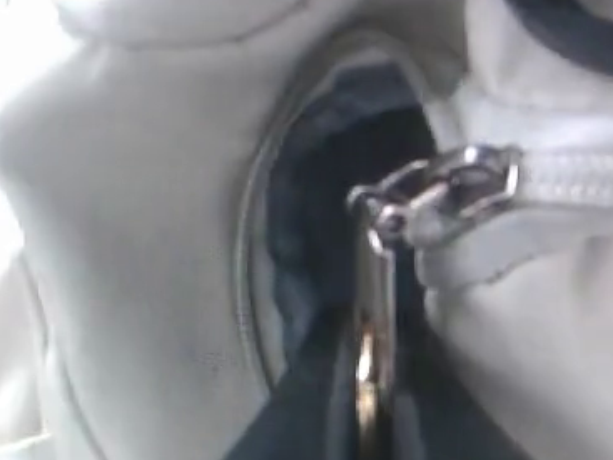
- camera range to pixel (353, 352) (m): 0.105
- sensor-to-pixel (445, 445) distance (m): 0.082
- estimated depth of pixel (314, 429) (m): 0.087
